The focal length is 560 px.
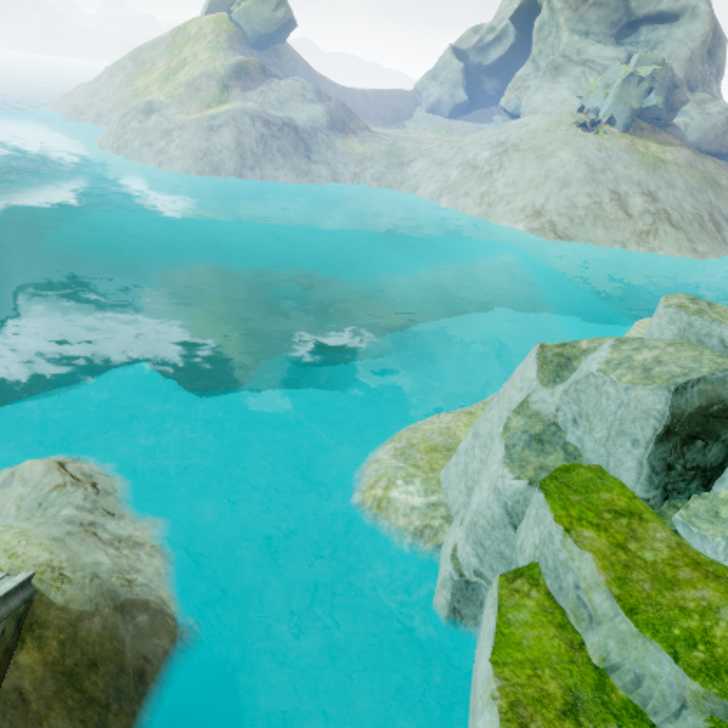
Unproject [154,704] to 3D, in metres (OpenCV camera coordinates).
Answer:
(-2.90, 4.63, 7.80)

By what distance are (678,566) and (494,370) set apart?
13329 millimetres

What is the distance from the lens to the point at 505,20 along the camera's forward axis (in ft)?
219

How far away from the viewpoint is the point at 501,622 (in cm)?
697

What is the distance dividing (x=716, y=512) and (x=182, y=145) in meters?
41.6

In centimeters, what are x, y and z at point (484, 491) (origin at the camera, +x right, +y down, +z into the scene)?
(186, 198, 917)

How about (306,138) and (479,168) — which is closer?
(479,168)

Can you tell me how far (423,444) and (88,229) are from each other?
3072 cm

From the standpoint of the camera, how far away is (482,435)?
11.0 m

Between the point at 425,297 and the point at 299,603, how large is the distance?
24.8m

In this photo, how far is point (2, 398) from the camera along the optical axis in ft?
76.5

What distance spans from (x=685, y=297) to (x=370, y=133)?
4546cm

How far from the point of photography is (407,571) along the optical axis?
1090 cm

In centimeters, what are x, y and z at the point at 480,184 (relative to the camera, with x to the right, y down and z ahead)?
(827, -1300, 4001)

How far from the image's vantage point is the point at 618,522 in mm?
7349

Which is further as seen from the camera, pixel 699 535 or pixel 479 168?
pixel 479 168

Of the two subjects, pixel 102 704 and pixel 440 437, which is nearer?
pixel 102 704

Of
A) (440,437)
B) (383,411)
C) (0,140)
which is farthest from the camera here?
(0,140)

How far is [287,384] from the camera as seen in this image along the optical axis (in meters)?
21.8

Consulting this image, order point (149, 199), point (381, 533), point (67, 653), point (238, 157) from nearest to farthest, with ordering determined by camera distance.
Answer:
point (67, 653)
point (381, 533)
point (149, 199)
point (238, 157)

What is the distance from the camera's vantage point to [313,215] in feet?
125

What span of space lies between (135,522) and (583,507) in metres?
7.59

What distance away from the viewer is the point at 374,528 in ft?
37.5
